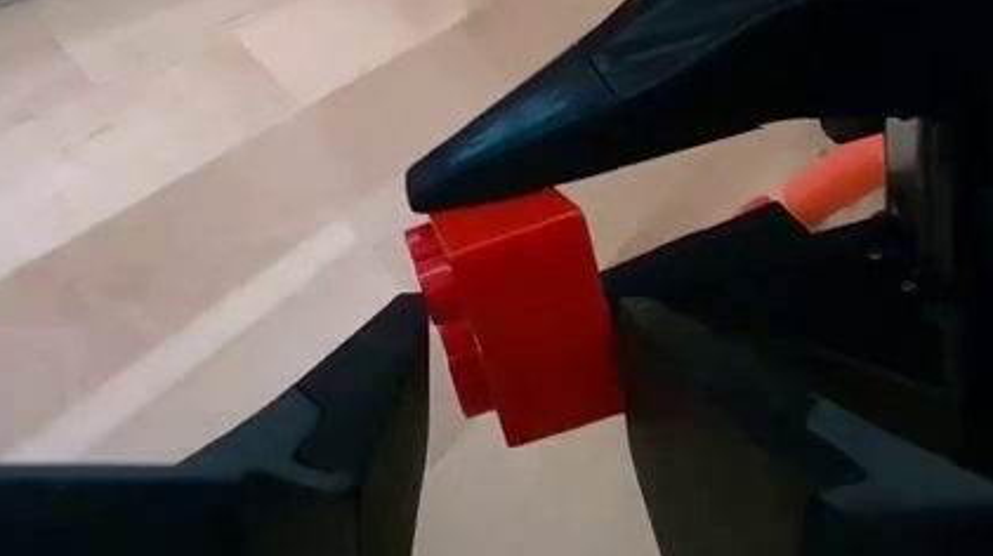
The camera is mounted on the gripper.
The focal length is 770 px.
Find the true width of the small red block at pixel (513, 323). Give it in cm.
2
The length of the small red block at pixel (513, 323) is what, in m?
0.03
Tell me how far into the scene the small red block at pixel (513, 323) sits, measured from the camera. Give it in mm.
103
